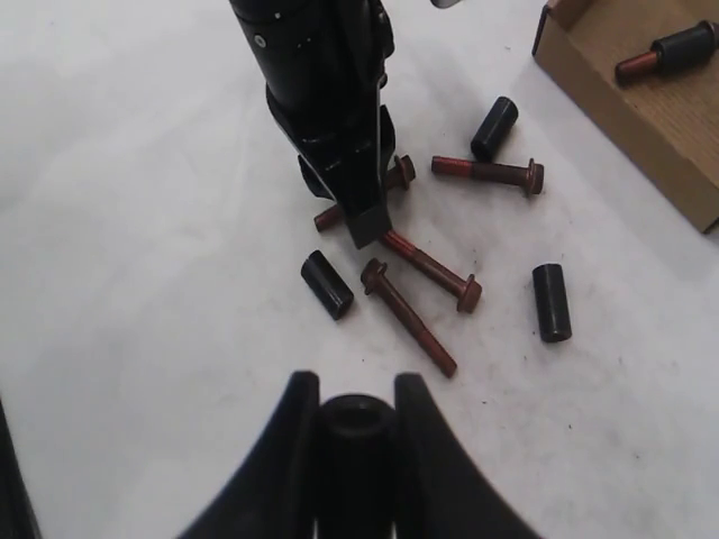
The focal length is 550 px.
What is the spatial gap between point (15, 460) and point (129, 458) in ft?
0.202

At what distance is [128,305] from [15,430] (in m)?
0.090

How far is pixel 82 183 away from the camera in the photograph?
0.358 meters

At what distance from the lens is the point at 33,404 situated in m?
0.318

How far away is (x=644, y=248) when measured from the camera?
296 millimetres

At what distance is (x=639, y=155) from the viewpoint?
0.305 metres

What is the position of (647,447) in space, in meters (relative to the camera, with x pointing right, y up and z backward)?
(0.133, -0.097, -0.268)

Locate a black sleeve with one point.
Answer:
[354,438]

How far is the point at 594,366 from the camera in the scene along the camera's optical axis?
0.281 meters

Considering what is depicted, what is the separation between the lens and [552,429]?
0.276 meters

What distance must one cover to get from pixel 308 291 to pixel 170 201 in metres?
0.109

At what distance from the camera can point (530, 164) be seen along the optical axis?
0.305m

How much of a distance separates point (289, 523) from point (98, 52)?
394 mm

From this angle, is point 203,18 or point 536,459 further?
point 203,18

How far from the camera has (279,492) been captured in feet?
0.263

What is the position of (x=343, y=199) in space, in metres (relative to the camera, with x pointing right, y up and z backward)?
(-0.012, 0.022, -0.266)
